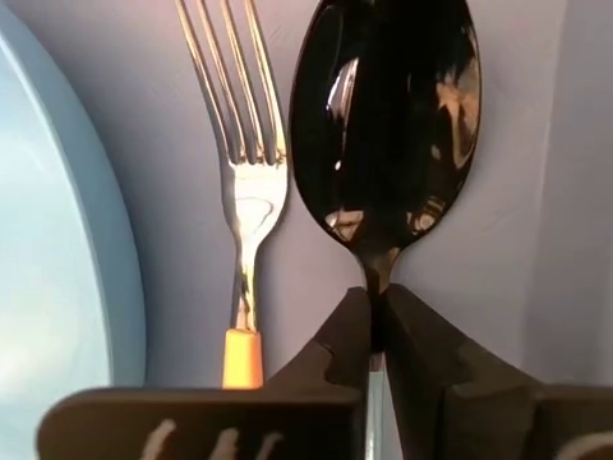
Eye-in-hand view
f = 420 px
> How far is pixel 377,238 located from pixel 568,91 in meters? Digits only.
0.053
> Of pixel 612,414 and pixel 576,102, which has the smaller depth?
pixel 612,414
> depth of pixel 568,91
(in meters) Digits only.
0.085
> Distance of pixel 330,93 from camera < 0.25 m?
Yes
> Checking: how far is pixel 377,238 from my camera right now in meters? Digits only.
0.104
